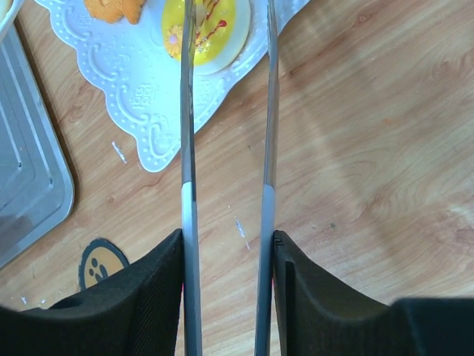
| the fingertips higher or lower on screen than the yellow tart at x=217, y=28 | lower |
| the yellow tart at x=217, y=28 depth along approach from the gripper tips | 14 centimeters |
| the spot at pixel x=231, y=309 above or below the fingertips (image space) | below |
